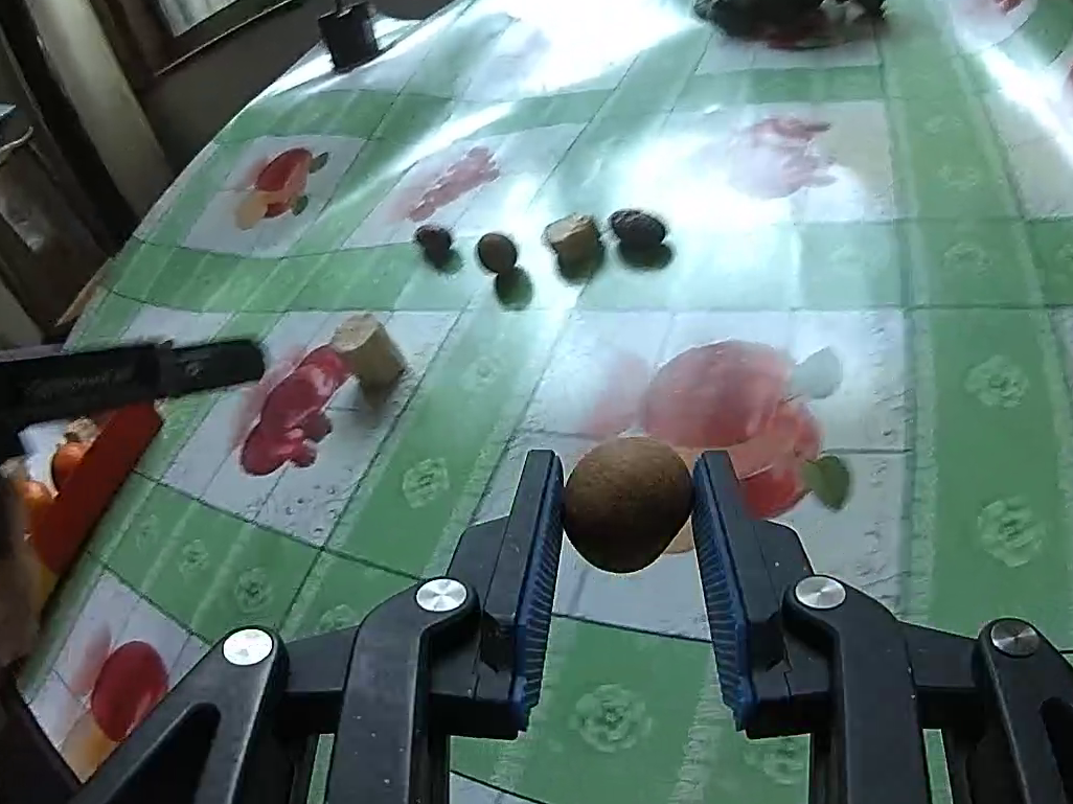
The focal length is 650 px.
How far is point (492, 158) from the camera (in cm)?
44.4
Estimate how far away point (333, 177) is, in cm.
48.5
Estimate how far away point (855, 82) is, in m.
0.395
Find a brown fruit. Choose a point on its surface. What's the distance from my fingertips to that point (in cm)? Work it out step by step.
Where the fingertips would meet: at (620, 488), depth ≈ 12.9 cm
Brown fruit: at (630, 488), depth ≈ 10.8 cm
Ahead = object depth - fingertip depth = 10.8 - 12.9 = -2.1 cm
Right of the fingertips ≈ 0.2 cm
Down from the fingertips ≈ -0.6 cm
Distance = √(ahead² + right² + down²) = √((-2.1)² + 0.2² + (-0.6)²) = 2.2 cm
